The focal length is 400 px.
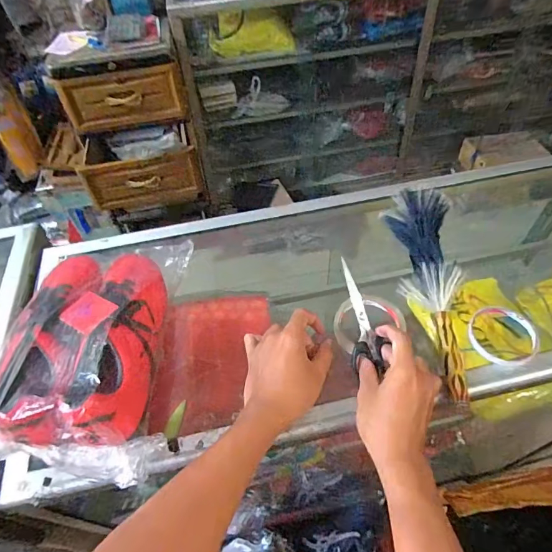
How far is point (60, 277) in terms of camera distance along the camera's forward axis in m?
0.53

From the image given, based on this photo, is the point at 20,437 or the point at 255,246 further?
the point at 255,246

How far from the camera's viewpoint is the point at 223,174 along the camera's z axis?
1793 mm

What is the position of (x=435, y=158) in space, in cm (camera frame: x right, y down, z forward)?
(78.7, -58.1, 198.8)

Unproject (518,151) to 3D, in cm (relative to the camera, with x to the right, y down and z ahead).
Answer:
(114.0, -58.5, 189.2)

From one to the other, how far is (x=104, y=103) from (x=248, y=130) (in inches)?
23.08

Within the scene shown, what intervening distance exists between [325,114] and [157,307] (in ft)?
5.02

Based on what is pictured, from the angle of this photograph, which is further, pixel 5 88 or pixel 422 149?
pixel 422 149

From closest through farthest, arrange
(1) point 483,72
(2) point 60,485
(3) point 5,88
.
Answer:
(2) point 60,485, (3) point 5,88, (1) point 483,72

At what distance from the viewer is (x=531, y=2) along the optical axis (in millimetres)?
1647

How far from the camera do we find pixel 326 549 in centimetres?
103.3

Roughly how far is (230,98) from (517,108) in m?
1.40

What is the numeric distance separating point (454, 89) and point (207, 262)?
140.0 cm

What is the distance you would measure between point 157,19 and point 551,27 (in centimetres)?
164.8

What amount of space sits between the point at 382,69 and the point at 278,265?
969 mm

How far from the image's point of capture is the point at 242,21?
1.51 metres

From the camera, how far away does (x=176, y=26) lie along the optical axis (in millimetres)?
1436

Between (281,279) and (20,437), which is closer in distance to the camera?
(20,437)

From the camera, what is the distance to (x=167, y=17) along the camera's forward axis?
1414 mm

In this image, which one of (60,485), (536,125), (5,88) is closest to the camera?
(60,485)

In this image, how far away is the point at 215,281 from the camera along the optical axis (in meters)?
1.98

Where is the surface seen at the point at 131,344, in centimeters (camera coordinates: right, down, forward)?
(-16.1, 7.7, 45.0)

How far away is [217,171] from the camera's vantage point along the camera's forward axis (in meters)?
1.78
